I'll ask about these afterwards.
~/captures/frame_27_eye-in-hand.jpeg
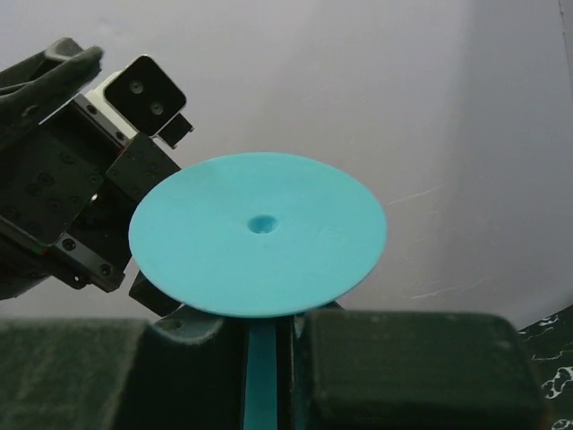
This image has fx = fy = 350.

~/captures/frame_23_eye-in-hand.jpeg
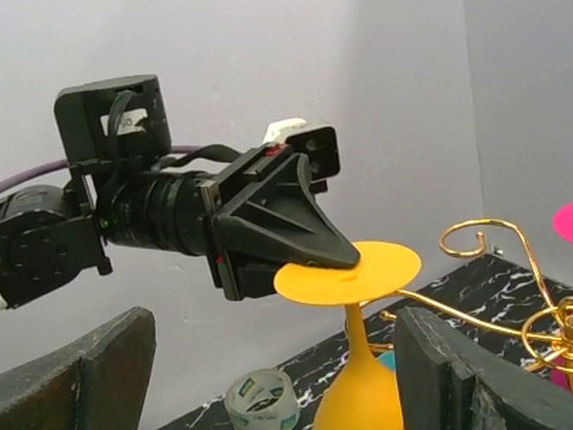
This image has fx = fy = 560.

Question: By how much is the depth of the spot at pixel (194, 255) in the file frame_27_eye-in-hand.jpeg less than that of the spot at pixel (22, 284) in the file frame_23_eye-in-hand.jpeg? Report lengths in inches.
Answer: 11.2 inches

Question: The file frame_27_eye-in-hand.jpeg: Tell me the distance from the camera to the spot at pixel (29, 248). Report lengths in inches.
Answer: Roughly 5.9 inches

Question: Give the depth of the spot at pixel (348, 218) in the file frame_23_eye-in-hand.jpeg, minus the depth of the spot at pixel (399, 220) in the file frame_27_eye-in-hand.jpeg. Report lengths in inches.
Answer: 11.3 inches

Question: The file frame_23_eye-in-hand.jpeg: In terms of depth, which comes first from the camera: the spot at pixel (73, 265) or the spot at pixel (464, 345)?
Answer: The spot at pixel (464, 345)

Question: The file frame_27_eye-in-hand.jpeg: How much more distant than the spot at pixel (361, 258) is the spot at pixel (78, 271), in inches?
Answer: Roughly 3.0 inches

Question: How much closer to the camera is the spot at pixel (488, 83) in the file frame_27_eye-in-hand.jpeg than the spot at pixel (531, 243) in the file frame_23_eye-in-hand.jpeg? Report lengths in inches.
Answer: 14.4 inches

